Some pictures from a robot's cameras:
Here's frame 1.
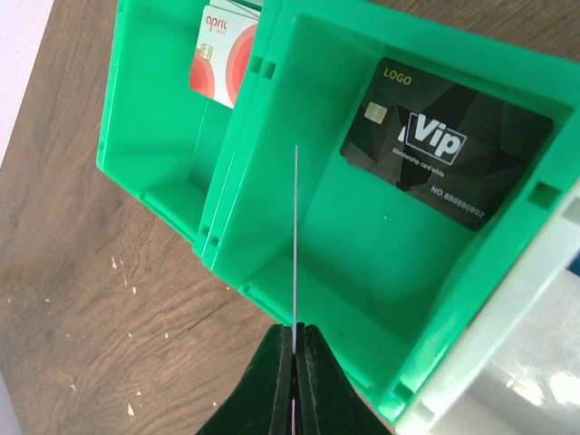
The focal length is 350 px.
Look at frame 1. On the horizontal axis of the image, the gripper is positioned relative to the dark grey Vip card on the left.
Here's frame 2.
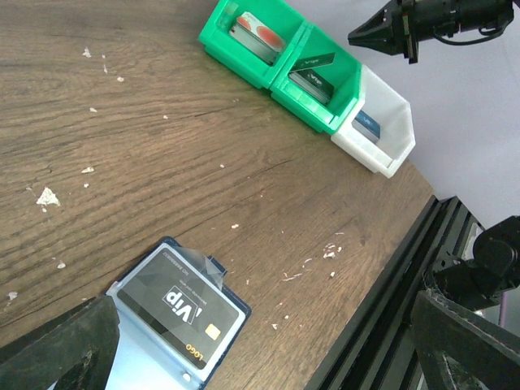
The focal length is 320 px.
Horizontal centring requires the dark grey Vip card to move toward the right.
